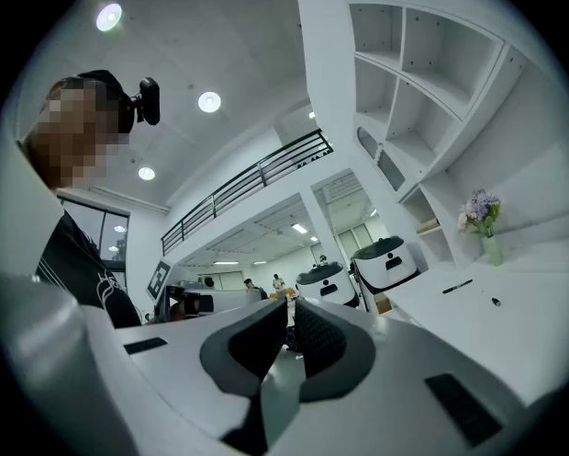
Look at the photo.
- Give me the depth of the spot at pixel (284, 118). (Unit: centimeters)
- 331.8 cm.
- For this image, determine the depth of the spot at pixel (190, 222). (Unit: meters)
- 3.712 m.
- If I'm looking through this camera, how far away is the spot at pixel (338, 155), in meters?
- 2.263 m.
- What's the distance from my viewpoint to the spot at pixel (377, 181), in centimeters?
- 144.1 cm.
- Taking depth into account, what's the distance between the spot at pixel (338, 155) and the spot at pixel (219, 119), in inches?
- 122.3 in.
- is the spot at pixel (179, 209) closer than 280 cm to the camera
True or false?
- False.
